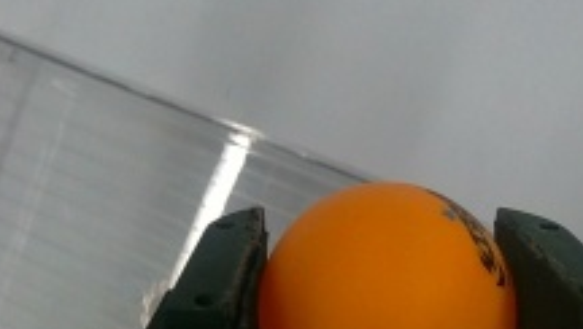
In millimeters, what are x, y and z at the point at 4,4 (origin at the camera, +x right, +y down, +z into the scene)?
(-133, -74, 287)

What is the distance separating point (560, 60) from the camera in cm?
22.4

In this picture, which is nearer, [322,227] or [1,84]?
[322,227]

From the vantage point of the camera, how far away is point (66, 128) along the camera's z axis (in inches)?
10.64

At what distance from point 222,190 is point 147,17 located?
84mm

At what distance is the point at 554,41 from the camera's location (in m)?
0.225

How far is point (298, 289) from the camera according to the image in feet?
0.241

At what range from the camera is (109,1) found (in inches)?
10.77

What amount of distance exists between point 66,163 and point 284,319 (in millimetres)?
219

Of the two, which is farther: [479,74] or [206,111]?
[206,111]

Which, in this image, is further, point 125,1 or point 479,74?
point 125,1

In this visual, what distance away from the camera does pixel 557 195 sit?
21.9cm

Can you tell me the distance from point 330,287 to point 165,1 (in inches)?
8.75

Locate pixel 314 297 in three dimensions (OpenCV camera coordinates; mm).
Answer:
(3, 16, 71)

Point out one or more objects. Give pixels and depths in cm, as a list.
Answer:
- orange ball (384,308): 6.7 cm

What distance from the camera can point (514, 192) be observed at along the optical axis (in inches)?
8.77

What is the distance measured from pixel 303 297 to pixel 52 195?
22.5 cm

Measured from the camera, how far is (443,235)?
7.2 centimetres
